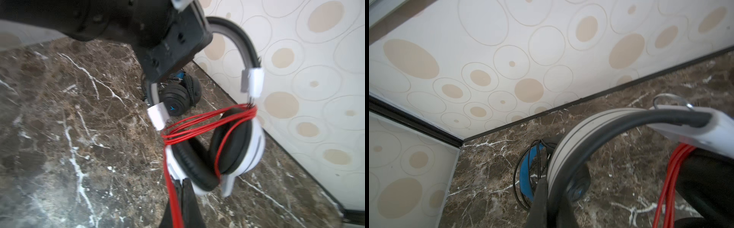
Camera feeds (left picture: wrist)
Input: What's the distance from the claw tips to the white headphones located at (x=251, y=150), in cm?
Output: 10.6
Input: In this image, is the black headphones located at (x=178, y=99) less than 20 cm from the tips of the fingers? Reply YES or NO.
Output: NO.
